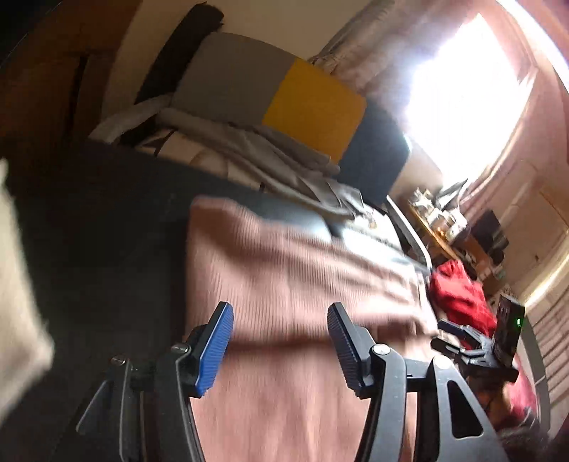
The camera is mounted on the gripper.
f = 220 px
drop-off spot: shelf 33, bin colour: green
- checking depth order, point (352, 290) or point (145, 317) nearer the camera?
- Point (145, 317).
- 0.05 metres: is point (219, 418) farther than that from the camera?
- Yes.
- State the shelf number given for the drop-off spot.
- The drop-off spot is shelf 33.
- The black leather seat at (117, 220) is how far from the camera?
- ~0.207 metres.
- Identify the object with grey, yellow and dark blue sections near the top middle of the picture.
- It looks like a cushion.
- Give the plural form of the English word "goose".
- Geese
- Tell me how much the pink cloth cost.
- Can't tell from the photo.
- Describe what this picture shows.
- A gripper with blue-tipped fingers is over a pink cloth draped on a black surface, with a multicoloured cushion behind it, a bright window, and a red cloth and another gripper-like device at the right.
